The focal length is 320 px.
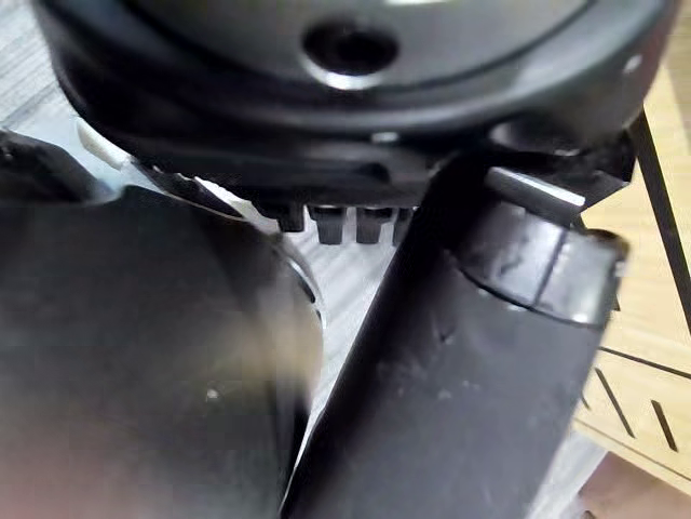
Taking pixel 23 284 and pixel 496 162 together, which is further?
pixel 23 284

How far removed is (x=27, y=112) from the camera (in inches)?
18.00

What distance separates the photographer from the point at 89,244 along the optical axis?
0.281 ft

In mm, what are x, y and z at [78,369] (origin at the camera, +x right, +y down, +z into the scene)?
(-61, 20, 70)

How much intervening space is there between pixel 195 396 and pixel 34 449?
0.102 feet

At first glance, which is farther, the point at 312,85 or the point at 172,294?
the point at 172,294

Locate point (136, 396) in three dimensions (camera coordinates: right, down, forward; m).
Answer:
(-0.051, 0.027, 0.073)

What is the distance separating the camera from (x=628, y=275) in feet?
1.439

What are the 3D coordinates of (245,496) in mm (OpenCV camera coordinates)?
(-27, 51, 76)

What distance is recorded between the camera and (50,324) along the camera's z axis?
7.0cm

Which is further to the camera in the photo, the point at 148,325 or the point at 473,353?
the point at 148,325

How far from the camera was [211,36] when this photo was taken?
38 mm

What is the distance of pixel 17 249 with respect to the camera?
0.074 meters

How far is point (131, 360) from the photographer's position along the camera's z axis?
0.077 metres

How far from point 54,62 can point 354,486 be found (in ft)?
0.251

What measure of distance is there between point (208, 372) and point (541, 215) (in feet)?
0.286

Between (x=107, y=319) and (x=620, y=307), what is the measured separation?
0.636 m

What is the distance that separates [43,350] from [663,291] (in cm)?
57.4

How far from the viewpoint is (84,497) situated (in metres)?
0.057

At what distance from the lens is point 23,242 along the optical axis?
7.5 centimetres
